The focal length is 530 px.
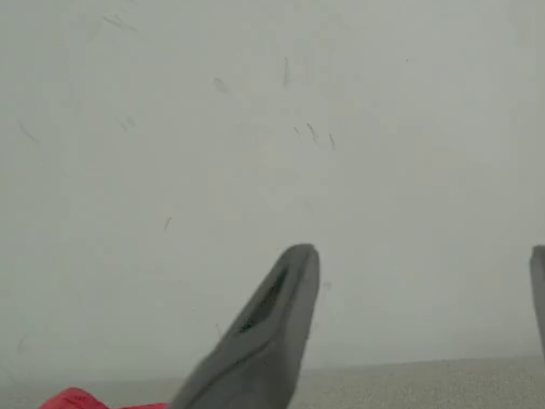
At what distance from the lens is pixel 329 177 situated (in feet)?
1.681

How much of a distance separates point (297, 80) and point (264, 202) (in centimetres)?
12.4

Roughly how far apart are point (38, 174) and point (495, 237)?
45.0cm

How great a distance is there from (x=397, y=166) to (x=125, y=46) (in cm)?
26.5

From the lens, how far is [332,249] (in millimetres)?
539

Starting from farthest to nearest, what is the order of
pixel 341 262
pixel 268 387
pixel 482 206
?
1. pixel 341 262
2. pixel 482 206
3. pixel 268 387

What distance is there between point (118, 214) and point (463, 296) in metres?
0.354

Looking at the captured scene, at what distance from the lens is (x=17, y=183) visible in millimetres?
607

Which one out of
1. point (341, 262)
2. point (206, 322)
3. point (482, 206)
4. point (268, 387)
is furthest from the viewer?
point (206, 322)

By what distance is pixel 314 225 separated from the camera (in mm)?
535

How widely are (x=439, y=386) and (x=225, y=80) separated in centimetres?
32.5

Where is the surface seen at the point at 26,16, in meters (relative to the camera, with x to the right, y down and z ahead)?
(-0.212, -0.167, 0.539)

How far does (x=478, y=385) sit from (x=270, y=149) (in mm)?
281

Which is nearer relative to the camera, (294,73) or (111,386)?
(294,73)

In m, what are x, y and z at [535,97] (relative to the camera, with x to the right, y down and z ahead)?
(0.227, -0.095, 0.429)

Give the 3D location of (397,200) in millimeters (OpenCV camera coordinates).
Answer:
(116, -4, 501)

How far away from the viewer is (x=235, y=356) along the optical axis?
8.5cm

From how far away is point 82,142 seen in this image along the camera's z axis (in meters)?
0.569

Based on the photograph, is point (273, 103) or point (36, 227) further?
point (36, 227)

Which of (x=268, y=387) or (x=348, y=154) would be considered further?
(x=348, y=154)

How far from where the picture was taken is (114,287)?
62.3 centimetres

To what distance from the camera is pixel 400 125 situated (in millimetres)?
474

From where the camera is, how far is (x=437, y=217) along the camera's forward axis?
0.496 meters
